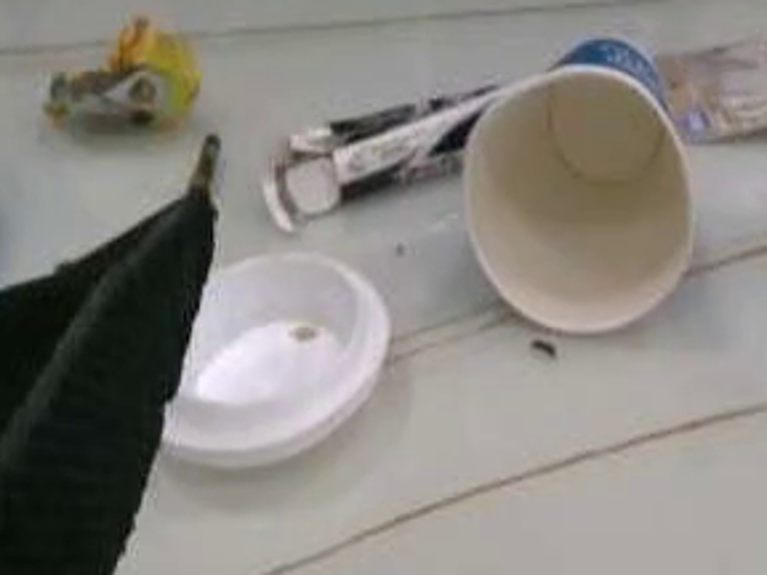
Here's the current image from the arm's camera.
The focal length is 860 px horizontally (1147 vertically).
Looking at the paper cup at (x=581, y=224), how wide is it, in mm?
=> 88 mm.
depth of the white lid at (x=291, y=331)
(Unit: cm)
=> 34.7 cm.
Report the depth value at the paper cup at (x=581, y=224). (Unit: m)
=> 0.355 m.
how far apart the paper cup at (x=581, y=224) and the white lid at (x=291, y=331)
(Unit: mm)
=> 123 mm.
